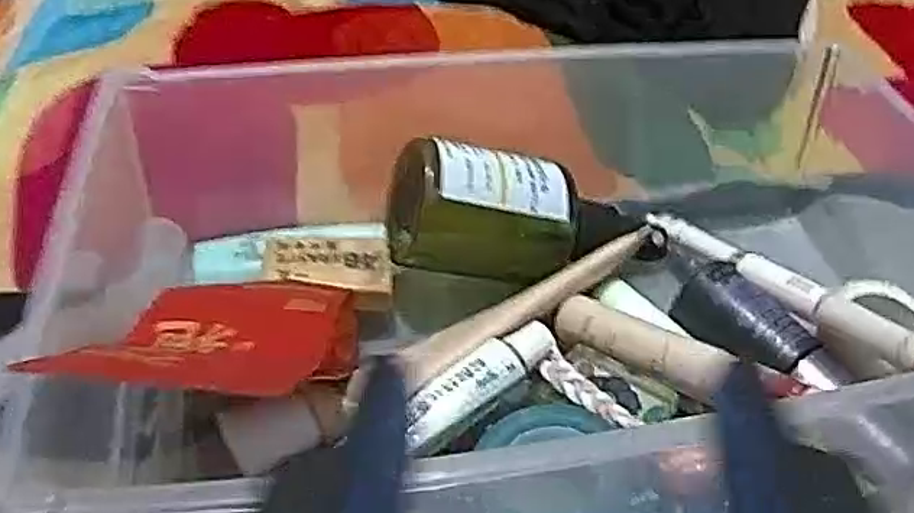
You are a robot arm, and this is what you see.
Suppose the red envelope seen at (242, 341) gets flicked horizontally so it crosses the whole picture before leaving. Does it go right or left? Right.
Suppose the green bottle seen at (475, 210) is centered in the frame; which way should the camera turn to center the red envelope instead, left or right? Left.
